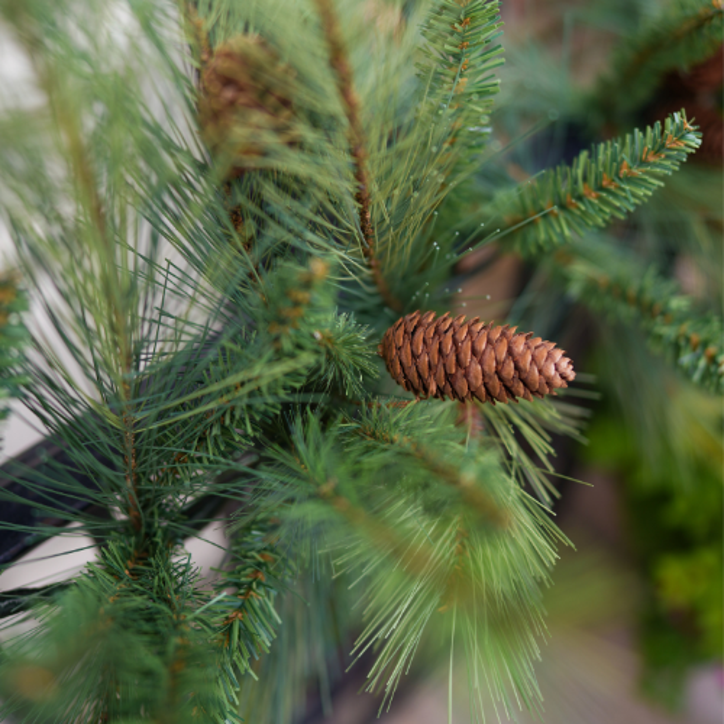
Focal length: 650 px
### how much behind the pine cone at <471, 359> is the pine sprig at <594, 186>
around 1.6 inches

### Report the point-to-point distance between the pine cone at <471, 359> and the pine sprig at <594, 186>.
around 4.2 inches

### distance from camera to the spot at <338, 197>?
around 9.9 inches

